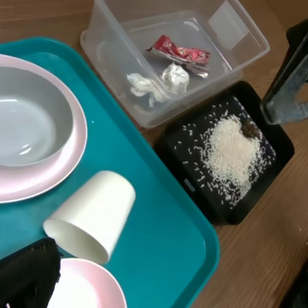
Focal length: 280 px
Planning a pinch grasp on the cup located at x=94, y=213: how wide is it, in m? About 0.066 meters
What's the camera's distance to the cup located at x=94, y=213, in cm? About 27.5 centimeters
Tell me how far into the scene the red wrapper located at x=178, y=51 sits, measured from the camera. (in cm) About 50.3 centimeters
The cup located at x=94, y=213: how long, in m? About 0.097 meters
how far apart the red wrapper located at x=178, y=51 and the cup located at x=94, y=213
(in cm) About 34.2 centimeters
